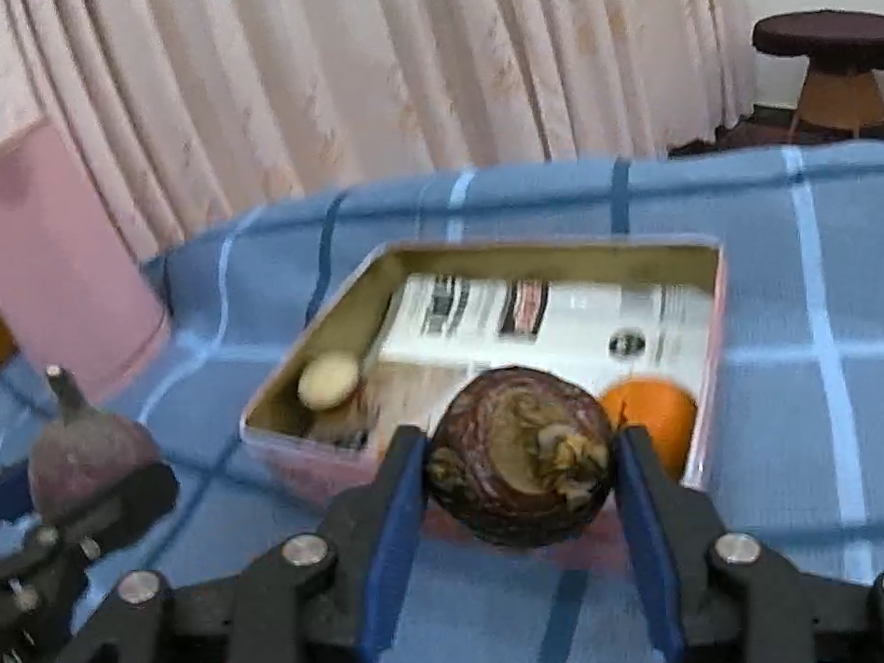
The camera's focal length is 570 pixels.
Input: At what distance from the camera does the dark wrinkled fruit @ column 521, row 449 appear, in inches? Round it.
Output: 4in
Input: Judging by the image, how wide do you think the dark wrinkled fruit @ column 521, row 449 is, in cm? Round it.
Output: 4cm
